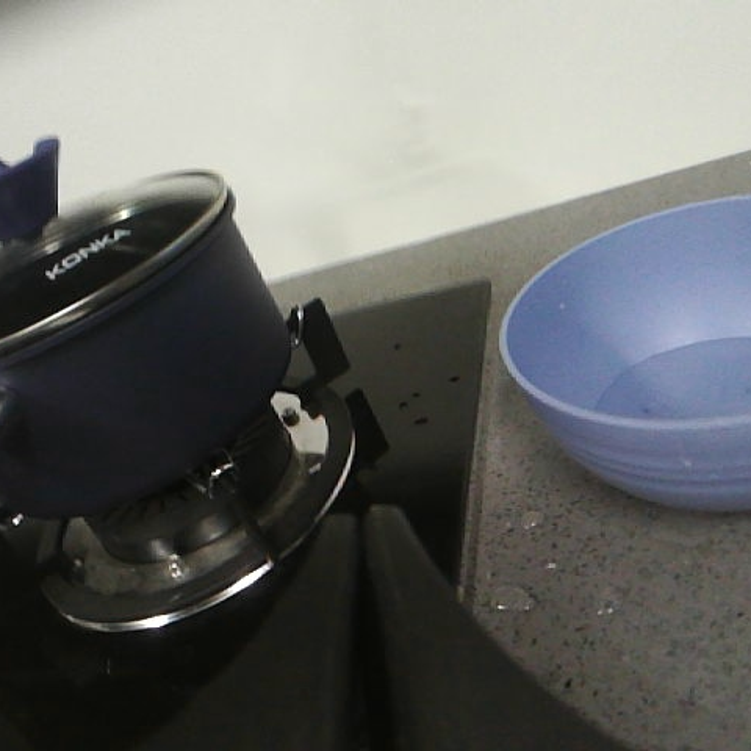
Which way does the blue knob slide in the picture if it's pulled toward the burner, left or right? Right
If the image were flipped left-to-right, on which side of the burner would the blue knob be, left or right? Right
